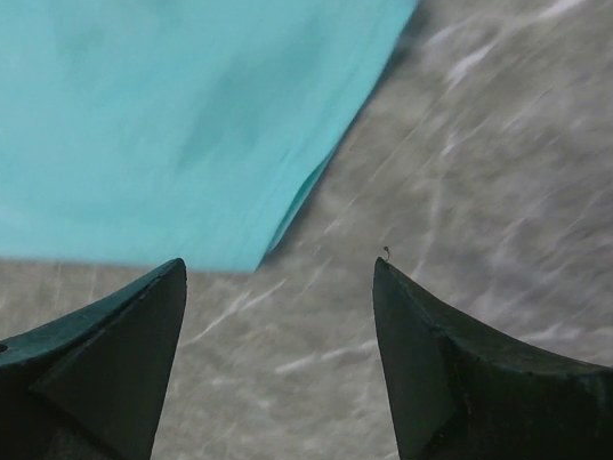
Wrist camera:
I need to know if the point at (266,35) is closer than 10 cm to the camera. No.
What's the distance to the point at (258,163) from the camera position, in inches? Looks like 9 in.
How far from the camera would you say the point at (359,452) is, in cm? Somewhere near 27 cm.
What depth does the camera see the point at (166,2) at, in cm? Estimated at 20 cm.
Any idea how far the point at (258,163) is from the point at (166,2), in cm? About 8 cm.
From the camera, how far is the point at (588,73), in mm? Its depth is about 174 mm.
